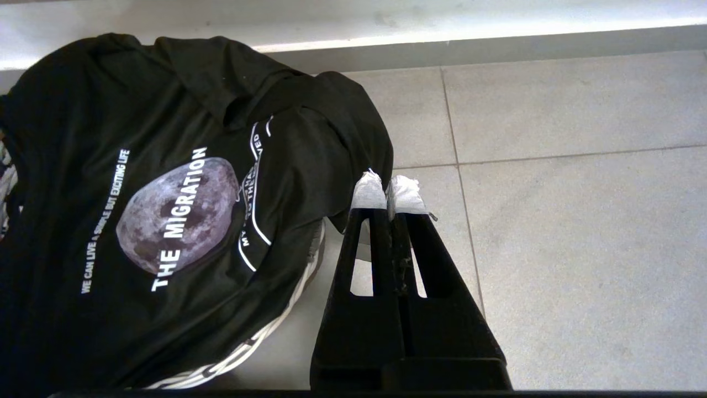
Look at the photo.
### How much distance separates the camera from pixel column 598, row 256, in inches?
The depth is 25.0 in.

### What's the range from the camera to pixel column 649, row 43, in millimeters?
Roughly 732 mm.

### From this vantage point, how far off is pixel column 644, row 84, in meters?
About 0.737 m.

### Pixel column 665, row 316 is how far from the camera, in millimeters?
Depth: 604 mm.

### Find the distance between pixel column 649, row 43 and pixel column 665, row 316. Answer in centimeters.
It's about 54.3 cm.

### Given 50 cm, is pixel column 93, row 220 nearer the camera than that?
Yes

